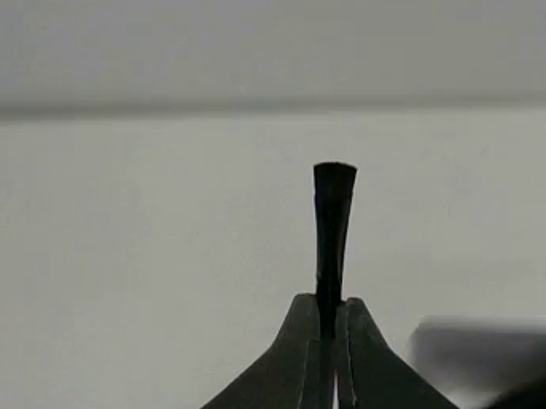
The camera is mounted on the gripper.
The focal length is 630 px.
**Find the depth of the spot at pixel (432,148).**
Somewhere near 18.2 in.

**Looking at this photo, what's the depth of the spot at pixel (5,245)?**
Roughly 21.6 in from the viewpoint.

**In terms of depth, which comes first from the camera: the spot at pixel (522,257) or the spot at pixel (31,10)?**
That would be the spot at pixel (522,257).

**Distance between the spot at pixel (37,188) and the spot at pixel (247,48) please**
Roughly 9.0 in in a straight line.

**If you measured from the camera, would the spot at pixel (247,48) or the spot at pixel (37,188) be closer?**
The spot at pixel (247,48) is nearer the lens.

